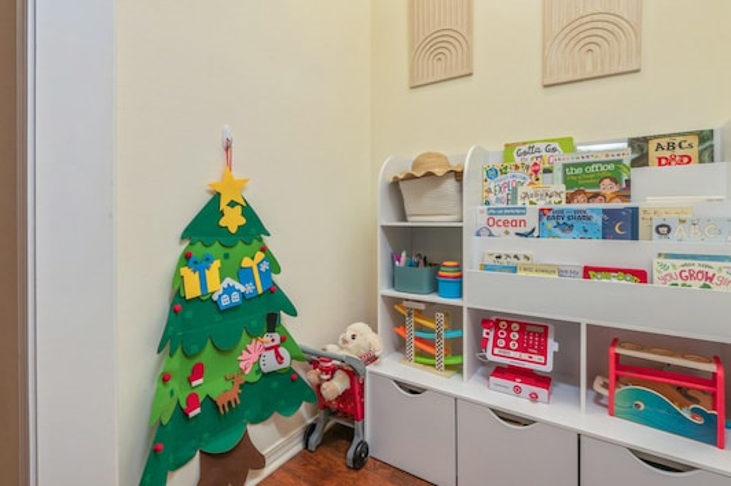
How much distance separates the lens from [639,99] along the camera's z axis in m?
1.29

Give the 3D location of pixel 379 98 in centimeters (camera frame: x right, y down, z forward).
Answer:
(8, -79, 192)

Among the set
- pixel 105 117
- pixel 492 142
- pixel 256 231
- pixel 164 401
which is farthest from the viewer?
pixel 492 142

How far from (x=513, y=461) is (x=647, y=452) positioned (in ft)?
1.27

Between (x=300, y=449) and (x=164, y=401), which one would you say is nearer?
(x=164, y=401)

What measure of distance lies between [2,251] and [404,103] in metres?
1.61

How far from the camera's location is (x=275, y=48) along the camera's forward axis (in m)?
1.42

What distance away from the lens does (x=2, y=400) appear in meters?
0.93

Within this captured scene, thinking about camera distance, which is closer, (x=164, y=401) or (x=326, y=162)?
(x=164, y=401)

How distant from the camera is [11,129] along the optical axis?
0.78 m

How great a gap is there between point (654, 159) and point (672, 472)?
3.13 ft

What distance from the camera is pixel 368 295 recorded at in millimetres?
1984

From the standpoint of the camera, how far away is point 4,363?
2.91 ft

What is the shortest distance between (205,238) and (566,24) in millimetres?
1605

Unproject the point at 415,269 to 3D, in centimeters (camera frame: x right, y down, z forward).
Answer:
(21, 11, 153)

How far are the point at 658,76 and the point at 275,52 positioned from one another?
145cm

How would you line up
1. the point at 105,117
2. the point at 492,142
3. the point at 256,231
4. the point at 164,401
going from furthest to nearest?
the point at 492,142 → the point at 256,231 → the point at 164,401 → the point at 105,117

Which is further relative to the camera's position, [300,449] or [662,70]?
[300,449]

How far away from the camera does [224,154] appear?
1265mm

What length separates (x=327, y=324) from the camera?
1730mm

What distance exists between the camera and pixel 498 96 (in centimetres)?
157

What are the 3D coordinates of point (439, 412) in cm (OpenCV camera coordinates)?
(27, 62, 136)

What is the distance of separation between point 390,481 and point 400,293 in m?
0.70
